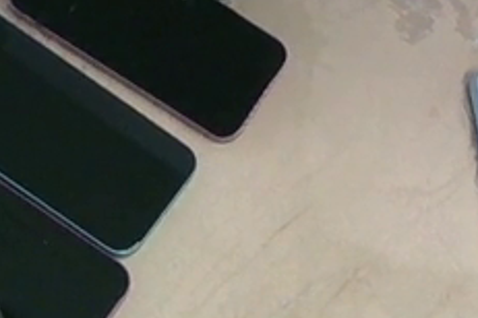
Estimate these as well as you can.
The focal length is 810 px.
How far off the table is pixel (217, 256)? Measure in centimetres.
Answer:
About 0 cm
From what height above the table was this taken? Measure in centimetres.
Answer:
About 37 cm
